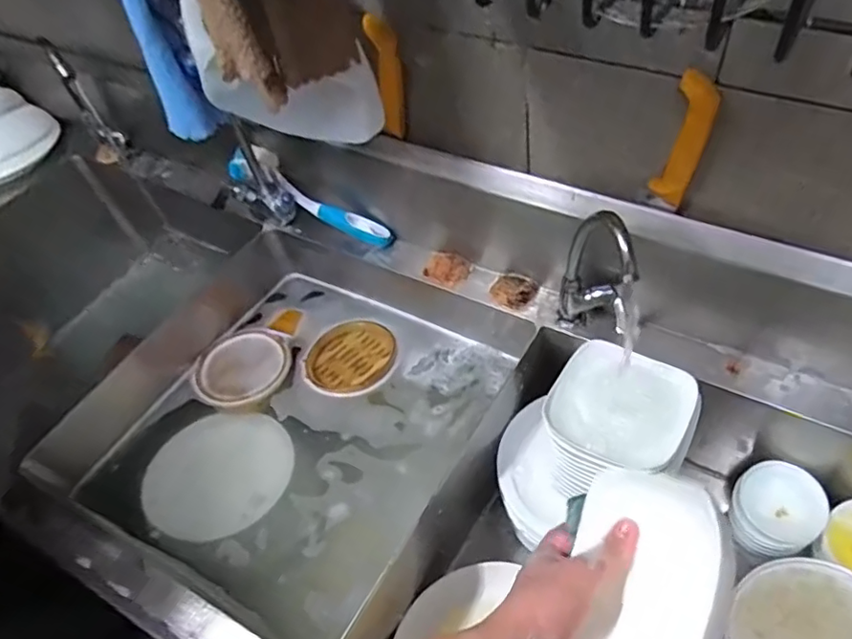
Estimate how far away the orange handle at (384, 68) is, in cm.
71.4
